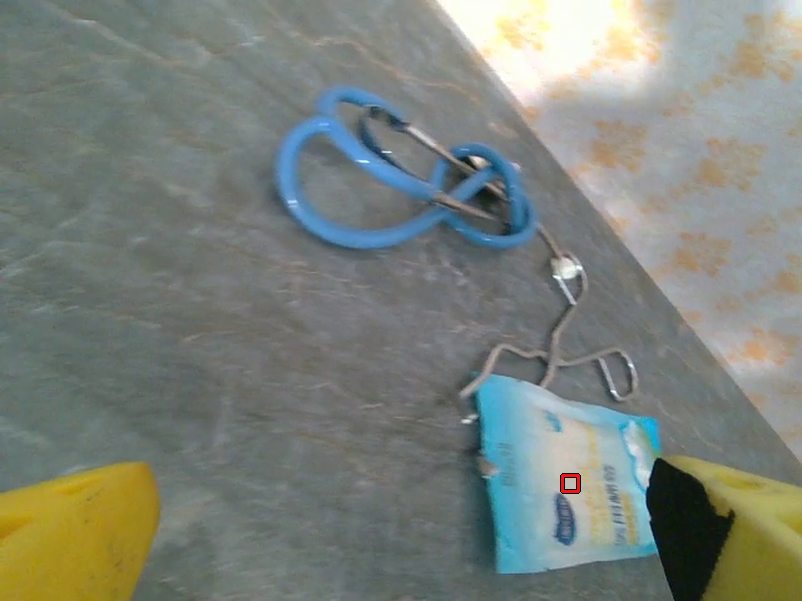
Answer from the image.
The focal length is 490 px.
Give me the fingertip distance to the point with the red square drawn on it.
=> Approx. 7.7 inches.
